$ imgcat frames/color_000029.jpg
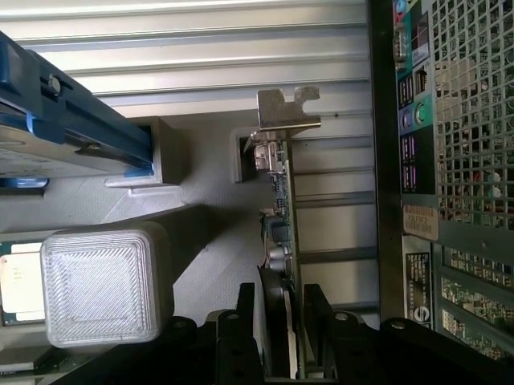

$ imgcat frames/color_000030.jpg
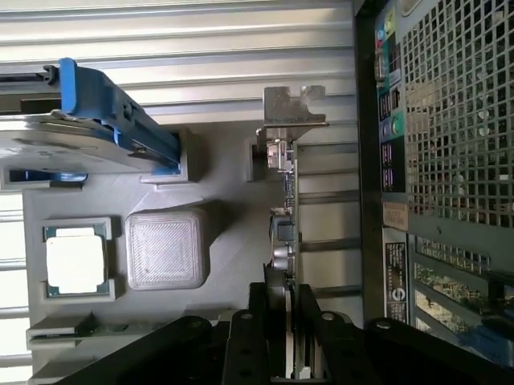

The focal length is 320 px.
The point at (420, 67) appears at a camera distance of 7.2 inches.
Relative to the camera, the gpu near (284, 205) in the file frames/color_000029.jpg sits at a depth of 5.8 inches.
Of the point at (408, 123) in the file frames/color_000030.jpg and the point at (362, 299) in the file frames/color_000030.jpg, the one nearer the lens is the point at (408, 123) in the file frames/color_000030.jpg.
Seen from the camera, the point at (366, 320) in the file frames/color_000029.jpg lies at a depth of 8.7 inches.
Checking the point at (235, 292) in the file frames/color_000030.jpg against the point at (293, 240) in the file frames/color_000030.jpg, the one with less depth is the point at (293, 240) in the file frames/color_000030.jpg.
